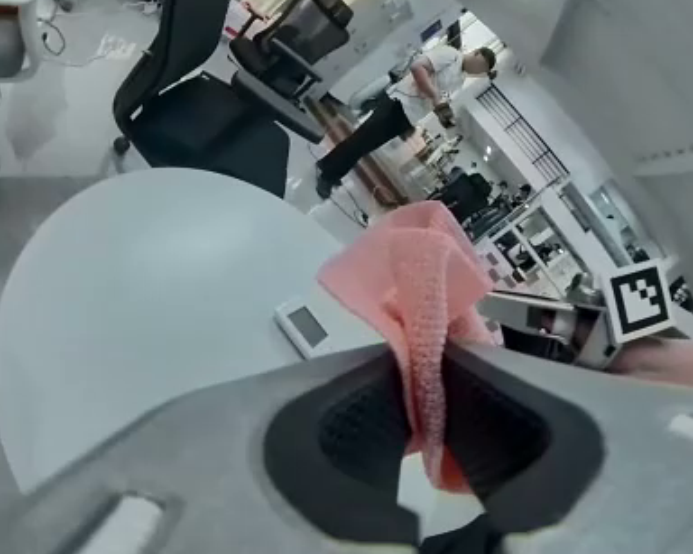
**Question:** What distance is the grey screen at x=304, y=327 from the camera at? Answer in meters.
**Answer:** The camera is 0.310m from the grey screen at x=304, y=327.

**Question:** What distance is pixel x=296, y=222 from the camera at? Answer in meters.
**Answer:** The camera is 0.419m from pixel x=296, y=222.

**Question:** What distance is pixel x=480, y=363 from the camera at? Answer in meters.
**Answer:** The camera is 0.079m from pixel x=480, y=363.

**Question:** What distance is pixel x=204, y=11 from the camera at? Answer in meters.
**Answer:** The camera is 0.479m from pixel x=204, y=11.

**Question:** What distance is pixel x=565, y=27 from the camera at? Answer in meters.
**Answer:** The camera is 1.318m from pixel x=565, y=27.

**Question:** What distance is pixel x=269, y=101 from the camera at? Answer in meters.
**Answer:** The camera is 0.481m from pixel x=269, y=101.

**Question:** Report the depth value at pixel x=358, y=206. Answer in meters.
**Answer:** Approximately 2.369m.

